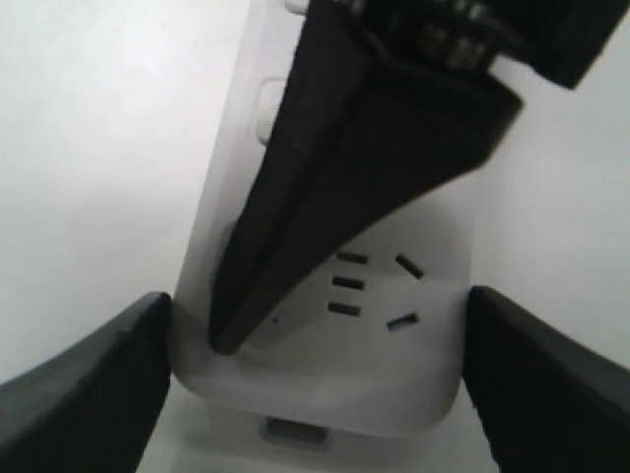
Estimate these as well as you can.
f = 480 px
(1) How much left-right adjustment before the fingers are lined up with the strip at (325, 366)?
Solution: 1 mm to the right
